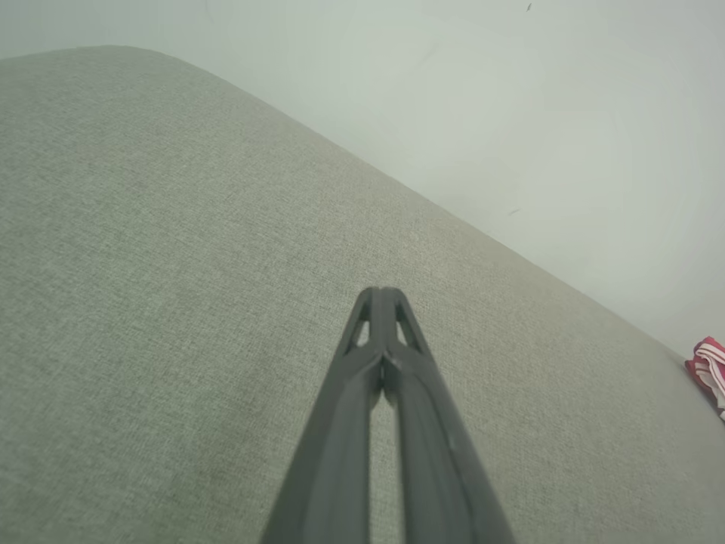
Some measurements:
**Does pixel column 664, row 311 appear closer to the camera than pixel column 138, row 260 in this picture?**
No.

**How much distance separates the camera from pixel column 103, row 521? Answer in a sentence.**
The distance from the camera to pixel column 103, row 521 comes out to 11.8 centimeters.

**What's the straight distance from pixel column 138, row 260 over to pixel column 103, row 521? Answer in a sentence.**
The segment joining pixel column 138, row 260 and pixel column 103, row 521 has a length of 12.6 centimeters.

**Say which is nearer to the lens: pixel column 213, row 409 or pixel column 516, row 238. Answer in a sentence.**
Looking at pixel column 213, row 409 and pixel column 516, row 238, the camera sits closer to pixel column 213, row 409.

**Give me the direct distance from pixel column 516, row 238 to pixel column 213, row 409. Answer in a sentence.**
The direct distance between pixel column 516, row 238 and pixel column 213, row 409 works out to 64.5 centimeters.

